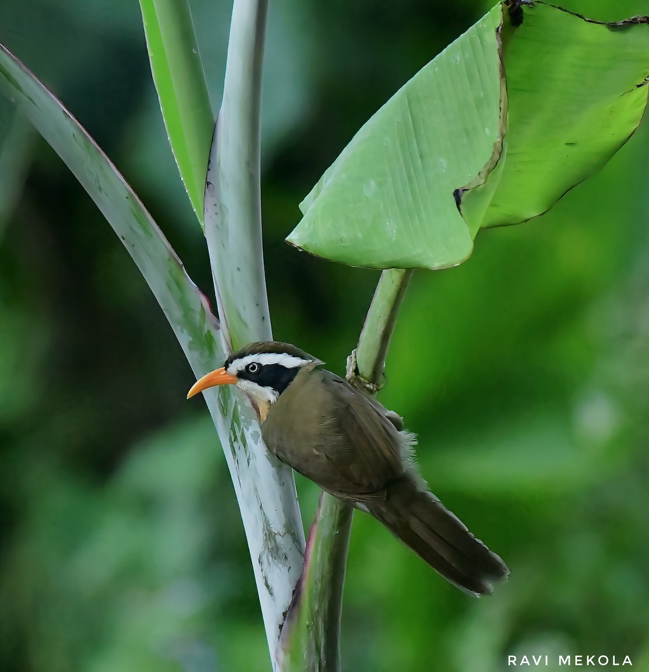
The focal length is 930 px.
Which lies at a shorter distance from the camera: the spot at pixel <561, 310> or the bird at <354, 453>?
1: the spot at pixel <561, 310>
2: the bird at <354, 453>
2
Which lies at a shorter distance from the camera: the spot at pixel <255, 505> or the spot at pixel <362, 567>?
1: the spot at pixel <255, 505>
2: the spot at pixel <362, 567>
1
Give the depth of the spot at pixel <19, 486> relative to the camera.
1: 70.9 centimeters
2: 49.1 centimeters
1
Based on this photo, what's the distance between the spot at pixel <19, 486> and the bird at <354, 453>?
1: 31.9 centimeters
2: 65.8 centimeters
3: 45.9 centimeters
1
